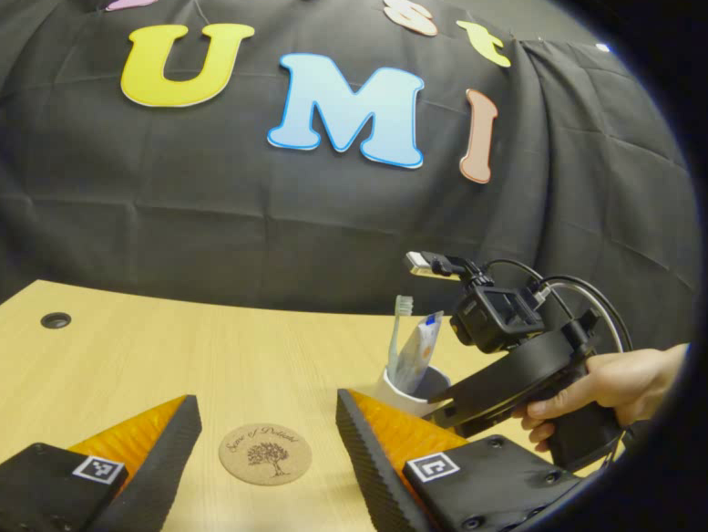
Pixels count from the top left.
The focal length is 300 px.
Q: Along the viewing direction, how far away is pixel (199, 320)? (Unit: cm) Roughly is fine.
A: 48
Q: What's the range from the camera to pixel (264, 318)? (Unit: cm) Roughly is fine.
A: 57
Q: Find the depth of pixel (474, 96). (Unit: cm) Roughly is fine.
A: 76
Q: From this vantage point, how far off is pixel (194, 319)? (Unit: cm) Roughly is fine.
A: 48
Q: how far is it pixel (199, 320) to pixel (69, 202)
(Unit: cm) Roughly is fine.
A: 50
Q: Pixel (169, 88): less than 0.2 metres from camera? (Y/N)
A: N.
